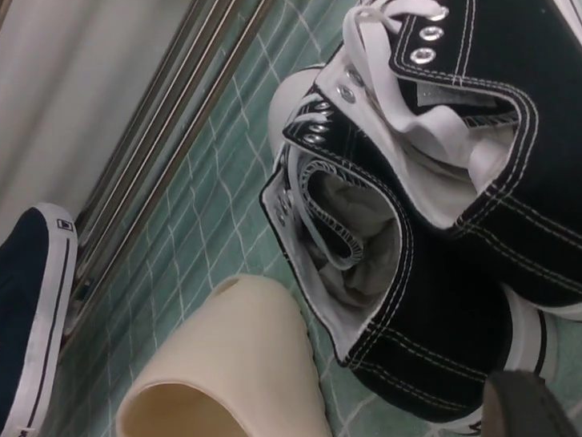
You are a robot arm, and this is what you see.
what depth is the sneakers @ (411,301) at 252 mm
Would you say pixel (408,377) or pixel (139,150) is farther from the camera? pixel (139,150)
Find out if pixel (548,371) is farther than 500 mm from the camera no
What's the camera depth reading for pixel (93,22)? 674 mm
